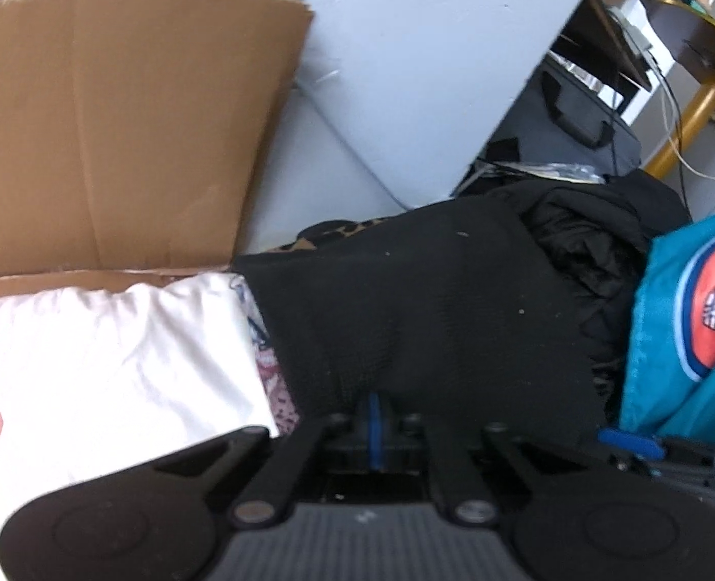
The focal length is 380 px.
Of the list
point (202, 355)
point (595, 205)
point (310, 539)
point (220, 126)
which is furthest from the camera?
point (595, 205)

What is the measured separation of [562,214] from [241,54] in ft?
0.953

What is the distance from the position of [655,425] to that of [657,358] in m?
0.072

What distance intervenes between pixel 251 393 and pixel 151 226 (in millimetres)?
123

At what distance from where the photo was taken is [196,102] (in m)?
0.151

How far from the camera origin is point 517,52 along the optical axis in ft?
0.727

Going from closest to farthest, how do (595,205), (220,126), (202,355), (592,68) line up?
1. (220,126)
2. (202,355)
3. (595,205)
4. (592,68)

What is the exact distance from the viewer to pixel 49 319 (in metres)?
0.182

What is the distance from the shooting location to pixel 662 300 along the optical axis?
0.228m

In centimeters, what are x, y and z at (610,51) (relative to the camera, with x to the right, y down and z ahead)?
(36.3, -35.8, 36.9)

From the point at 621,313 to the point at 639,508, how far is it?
32.0 centimetres

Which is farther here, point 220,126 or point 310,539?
point 220,126

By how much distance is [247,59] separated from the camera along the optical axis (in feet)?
0.459

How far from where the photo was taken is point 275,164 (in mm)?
238

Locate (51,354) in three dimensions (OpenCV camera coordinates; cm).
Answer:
(-19.1, 3.6, 17.2)

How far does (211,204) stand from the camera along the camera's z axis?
21.5 cm

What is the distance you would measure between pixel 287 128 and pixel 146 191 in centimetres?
9.6

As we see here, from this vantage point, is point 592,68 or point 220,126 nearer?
point 220,126

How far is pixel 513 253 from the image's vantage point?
25.5cm

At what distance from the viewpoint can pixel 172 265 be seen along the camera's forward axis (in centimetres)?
24.8

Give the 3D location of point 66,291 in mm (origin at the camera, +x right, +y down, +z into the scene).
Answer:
(-191, -2, 191)

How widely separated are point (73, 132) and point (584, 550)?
23.6 centimetres
